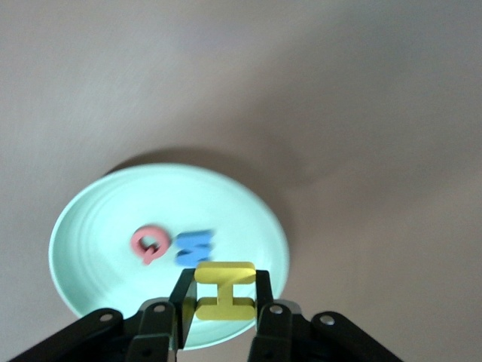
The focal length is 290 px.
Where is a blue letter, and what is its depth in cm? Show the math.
Pixel: (196, 247)
Edge pixels: (179, 248), (212, 248)
Size in pixels = 212 - 179 = 33 px
True size ≈ 2.9 cm
Depth = focal length · true size / size in pixels = 290 · 2.9 / 33 = 25.5 cm
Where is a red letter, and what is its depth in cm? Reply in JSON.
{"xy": [149, 243], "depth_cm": 26.1}
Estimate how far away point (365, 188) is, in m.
0.259
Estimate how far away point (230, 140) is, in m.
0.233
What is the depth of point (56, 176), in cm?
23.6
